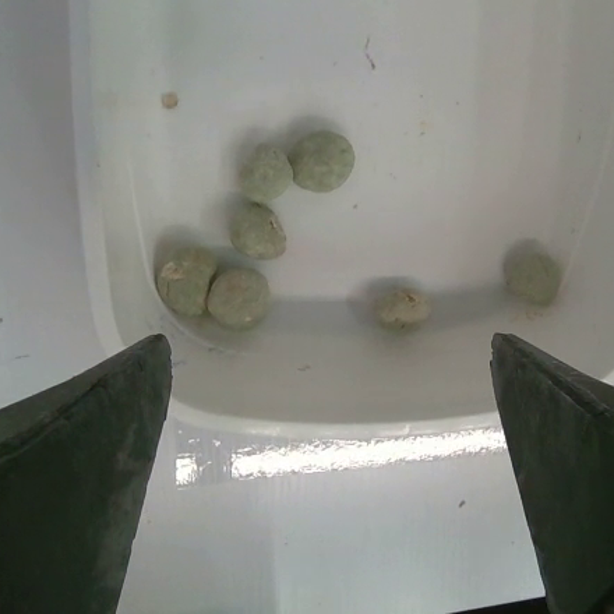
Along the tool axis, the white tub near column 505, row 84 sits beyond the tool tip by 21.2 cm.
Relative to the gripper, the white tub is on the right.
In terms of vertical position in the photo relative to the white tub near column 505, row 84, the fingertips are further down.
